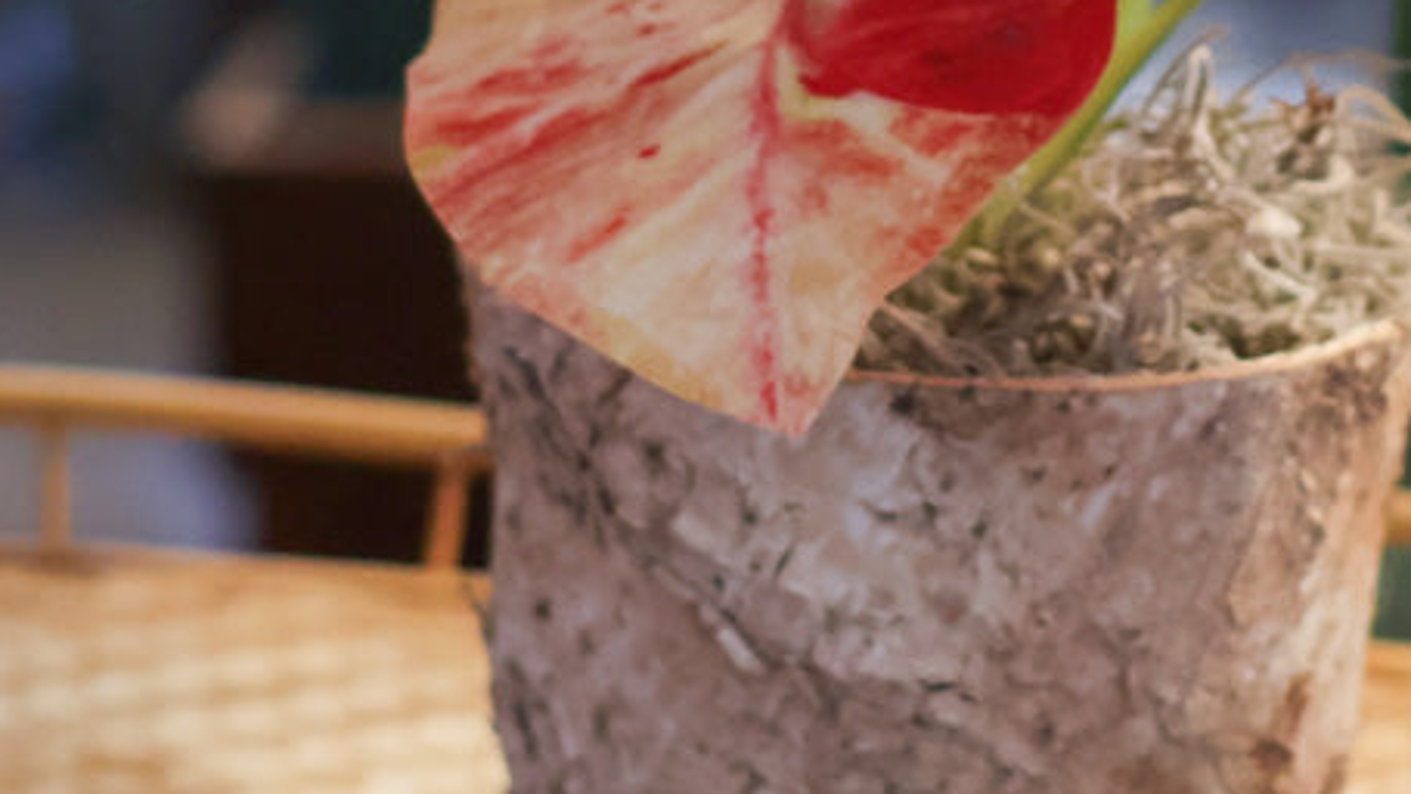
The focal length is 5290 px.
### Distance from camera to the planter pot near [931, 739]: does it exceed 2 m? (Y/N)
N

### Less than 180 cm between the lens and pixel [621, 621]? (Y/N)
Y

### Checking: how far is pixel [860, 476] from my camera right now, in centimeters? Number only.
77.3

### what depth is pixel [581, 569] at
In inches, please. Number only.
31.7

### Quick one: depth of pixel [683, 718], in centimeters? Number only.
79.6

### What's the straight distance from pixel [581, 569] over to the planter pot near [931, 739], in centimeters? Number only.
6.2

